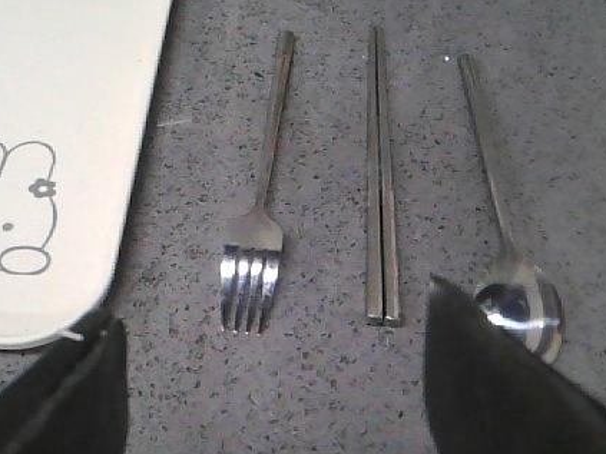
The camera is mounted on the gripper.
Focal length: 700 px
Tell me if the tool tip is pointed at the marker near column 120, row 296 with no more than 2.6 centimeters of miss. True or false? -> This image doesn't seem to have a marker in it.
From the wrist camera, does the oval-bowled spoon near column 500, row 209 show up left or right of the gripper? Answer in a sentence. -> Aligning the TCP with the oval-bowled spoon near column 500, row 209 requires a shift to the right.
